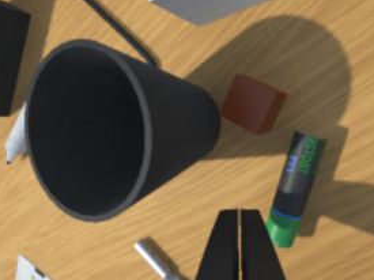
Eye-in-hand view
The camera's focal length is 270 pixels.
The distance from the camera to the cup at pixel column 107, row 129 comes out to 18cm.
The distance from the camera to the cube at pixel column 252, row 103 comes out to 14cm.
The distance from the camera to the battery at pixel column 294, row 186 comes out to 14cm.
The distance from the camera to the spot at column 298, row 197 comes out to 14cm.
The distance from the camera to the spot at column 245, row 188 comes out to 17cm.
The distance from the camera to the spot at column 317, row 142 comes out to 13cm.
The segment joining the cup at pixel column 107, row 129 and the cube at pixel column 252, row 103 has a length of 9cm.
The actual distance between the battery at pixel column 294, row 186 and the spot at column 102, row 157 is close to 11cm.
